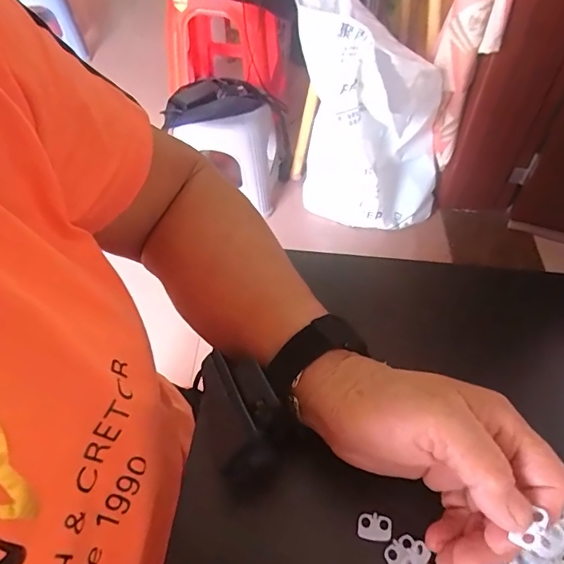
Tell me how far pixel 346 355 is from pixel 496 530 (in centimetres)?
10.3

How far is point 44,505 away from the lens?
199 millimetres

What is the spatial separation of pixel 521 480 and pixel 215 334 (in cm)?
19.3

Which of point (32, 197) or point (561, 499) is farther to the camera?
point (32, 197)

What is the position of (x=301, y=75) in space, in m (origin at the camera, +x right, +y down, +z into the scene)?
(0.086, -0.872, 1.937)

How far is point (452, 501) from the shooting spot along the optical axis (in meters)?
0.242

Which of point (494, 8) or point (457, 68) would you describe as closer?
point (494, 8)

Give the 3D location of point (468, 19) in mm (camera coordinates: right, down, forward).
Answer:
(440, -617, 1051)

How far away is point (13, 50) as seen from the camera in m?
0.210

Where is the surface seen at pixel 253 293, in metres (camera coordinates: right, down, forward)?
(-0.017, 0.007, 0.281)

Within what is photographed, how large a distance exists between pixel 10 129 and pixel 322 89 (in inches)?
40.59

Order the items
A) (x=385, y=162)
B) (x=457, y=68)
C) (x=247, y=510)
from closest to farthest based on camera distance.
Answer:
(x=247, y=510) < (x=457, y=68) < (x=385, y=162)

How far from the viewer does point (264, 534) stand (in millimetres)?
568

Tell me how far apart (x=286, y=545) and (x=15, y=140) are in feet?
1.742

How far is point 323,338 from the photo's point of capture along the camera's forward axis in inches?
9.79

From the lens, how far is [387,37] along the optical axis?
116.3 cm

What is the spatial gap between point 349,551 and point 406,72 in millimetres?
985

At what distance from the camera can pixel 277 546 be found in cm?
55.9

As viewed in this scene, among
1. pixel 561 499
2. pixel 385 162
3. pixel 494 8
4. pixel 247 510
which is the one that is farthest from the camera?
pixel 385 162

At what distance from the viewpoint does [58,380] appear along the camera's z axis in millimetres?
209

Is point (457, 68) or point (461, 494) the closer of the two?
point (461, 494)

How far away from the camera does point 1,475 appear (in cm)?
18.6

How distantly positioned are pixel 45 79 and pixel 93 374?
144mm
